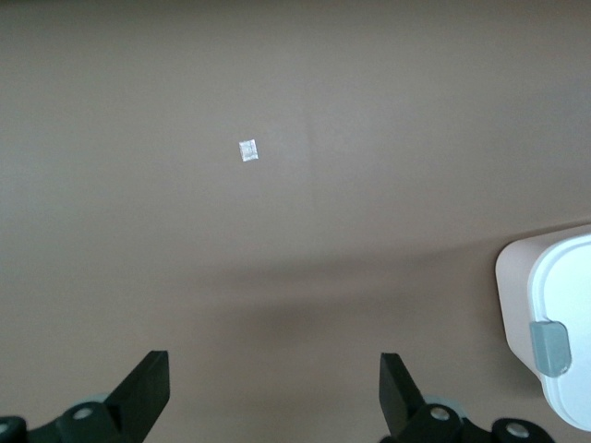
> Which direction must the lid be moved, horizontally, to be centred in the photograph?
left
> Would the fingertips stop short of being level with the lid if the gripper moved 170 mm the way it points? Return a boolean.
True
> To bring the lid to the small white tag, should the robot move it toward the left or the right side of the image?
left
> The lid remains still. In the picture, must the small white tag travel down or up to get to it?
down
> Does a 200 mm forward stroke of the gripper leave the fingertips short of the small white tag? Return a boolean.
True
